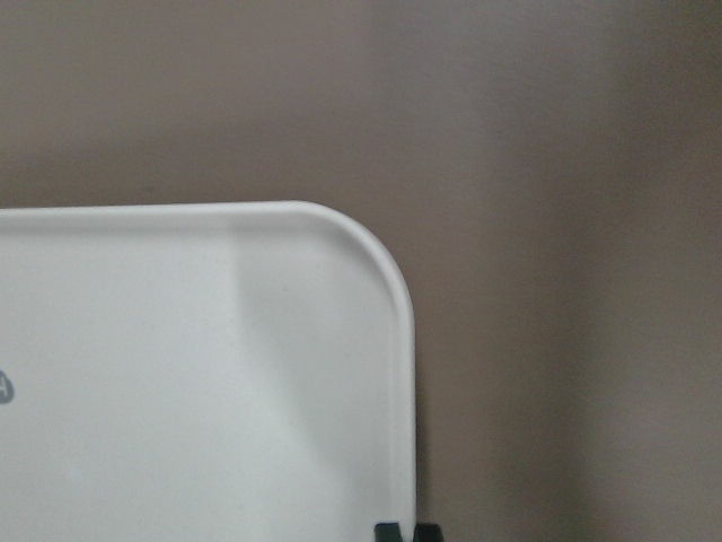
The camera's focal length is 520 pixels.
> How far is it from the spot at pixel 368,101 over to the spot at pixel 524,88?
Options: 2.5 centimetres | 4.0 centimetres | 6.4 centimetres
6.4 centimetres
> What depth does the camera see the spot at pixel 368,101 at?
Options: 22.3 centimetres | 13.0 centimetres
22.3 centimetres
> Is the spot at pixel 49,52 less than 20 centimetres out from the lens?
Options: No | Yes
No
